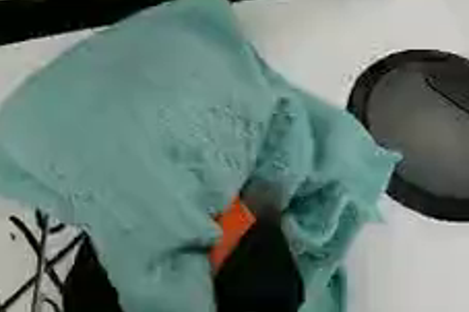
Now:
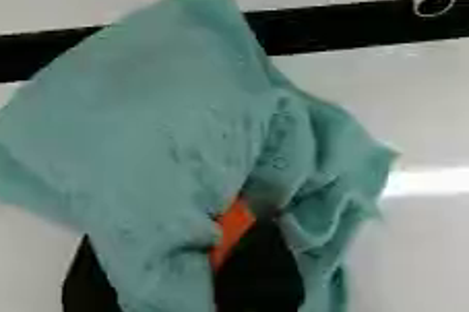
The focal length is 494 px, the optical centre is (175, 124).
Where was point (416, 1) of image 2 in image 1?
out of view
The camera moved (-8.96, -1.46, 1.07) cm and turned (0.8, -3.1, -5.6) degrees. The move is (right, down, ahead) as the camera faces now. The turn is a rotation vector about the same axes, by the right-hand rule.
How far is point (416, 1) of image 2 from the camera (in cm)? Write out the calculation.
In image 1: out of view, so can't triangulate
Estimated depth: about 25.4 cm
